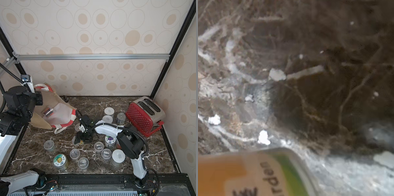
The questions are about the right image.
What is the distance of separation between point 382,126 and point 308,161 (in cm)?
4.1

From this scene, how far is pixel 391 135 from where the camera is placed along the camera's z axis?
115 millimetres

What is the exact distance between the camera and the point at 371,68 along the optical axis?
0.11 meters

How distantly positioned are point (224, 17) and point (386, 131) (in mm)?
97

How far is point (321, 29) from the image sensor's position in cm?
11.0

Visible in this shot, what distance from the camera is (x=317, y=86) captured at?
11.9 cm

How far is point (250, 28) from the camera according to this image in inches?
4.74

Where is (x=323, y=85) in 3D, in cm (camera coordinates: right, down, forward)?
(1.1, -0.5, 11.8)

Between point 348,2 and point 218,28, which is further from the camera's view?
point 218,28

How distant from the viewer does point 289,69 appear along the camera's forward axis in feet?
0.40

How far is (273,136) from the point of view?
0.448 ft

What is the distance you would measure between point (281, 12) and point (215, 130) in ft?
0.29

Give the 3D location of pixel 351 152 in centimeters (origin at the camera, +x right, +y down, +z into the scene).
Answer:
(2.5, 2.6, 12.4)

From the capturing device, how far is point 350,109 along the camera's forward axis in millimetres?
117

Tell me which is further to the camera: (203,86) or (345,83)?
(203,86)

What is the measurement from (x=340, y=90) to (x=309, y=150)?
0.04 meters

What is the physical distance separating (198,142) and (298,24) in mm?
112

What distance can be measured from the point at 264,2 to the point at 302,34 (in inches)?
0.96

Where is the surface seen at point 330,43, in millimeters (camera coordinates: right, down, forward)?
(13, -22, 111)

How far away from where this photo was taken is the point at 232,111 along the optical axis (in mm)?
142
